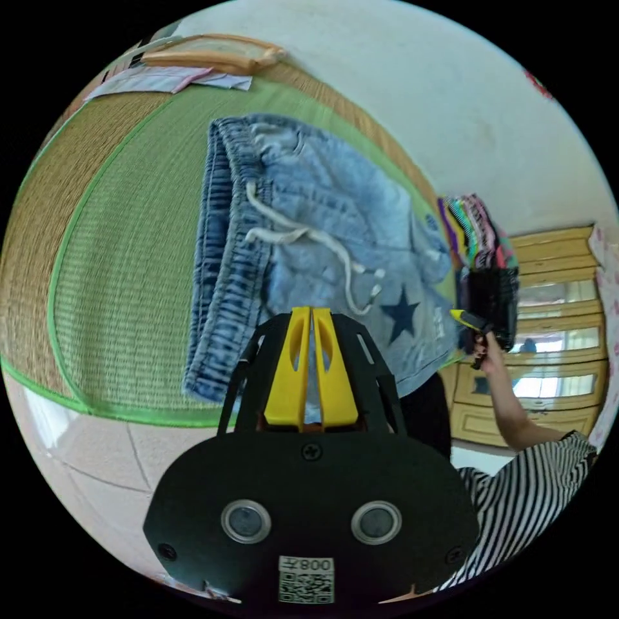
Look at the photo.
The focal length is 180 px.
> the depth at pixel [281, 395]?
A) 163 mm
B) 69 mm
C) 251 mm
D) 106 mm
B
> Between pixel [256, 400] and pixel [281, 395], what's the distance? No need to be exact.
10 mm
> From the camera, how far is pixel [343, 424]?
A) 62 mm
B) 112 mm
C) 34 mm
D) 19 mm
A
